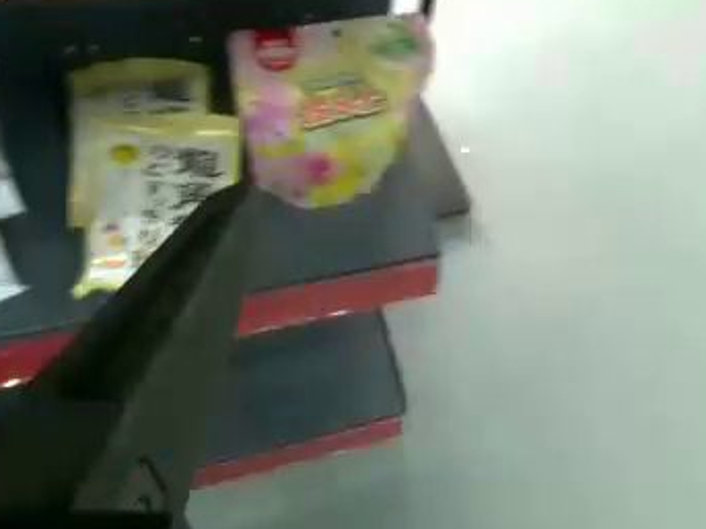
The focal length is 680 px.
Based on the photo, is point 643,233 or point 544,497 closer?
point 544,497

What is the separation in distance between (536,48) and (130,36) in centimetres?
100.7

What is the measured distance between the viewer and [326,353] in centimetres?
101.8

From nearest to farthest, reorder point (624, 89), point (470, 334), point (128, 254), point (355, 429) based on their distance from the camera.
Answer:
1. point (128, 254)
2. point (355, 429)
3. point (470, 334)
4. point (624, 89)

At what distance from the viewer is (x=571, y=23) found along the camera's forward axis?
1511 millimetres

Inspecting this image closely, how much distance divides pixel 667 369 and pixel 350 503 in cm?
60.5

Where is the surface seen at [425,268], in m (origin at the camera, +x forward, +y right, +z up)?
(0.691, 0.076, -0.004)

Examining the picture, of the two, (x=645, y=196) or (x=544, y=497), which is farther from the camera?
(x=645, y=196)

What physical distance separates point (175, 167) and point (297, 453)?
476 mm

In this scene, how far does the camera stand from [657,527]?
1042 millimetres

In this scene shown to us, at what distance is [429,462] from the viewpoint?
105.9cm

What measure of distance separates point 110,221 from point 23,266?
0.079 meters

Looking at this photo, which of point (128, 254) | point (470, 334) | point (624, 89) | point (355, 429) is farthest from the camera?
point (624, 89)

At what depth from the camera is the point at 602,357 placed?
3.818 ft

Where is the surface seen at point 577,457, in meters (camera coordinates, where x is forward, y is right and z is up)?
(1.082, 0.369, -0.317)

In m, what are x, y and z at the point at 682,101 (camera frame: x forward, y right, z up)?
(1.440, 0.756, 0.372)

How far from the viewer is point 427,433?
1076 mm

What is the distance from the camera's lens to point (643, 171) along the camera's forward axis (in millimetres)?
1351

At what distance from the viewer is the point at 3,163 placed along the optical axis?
0.681 m

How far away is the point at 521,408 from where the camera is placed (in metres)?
1.109

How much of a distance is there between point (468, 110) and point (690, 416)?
0.731 meters

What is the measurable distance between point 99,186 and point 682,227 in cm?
110.6
